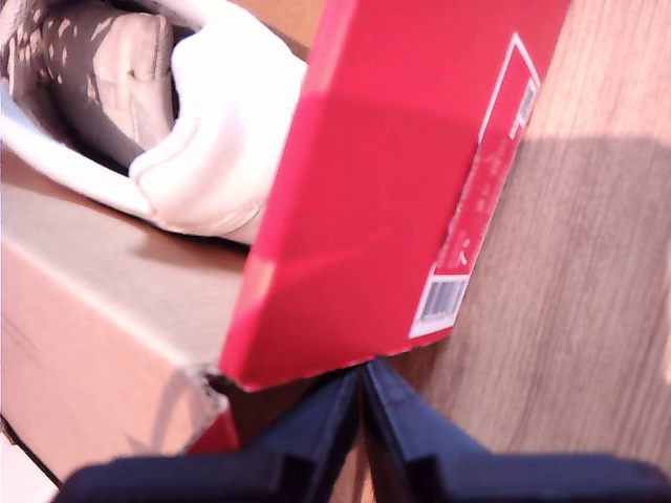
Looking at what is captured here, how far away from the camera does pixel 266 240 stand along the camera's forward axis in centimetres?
8.2

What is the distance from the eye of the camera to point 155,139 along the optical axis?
0.207 meters

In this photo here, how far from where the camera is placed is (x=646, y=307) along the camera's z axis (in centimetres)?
14.5

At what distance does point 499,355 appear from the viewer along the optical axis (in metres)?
0.167

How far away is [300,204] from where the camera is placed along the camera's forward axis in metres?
0.081

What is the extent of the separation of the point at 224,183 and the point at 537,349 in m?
0.115

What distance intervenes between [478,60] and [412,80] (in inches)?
1.08

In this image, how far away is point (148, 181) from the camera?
0.135 m

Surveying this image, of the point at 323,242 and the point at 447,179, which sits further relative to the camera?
the point at 447,179

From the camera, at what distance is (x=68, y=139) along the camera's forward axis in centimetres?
25.2

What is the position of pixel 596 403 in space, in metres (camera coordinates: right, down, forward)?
(0.079, 0.045, 0.151)

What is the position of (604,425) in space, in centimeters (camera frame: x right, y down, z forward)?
(8.0, 5.2, 15.0)

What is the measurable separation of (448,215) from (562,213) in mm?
55

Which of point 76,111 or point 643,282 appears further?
point 76,111

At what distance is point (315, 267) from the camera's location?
90 mm

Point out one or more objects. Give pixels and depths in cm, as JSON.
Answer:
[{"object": "box", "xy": [200, 126], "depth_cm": 13.3}]

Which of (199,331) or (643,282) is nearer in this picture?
(199,331)

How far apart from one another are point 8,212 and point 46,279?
4.6 centimetres
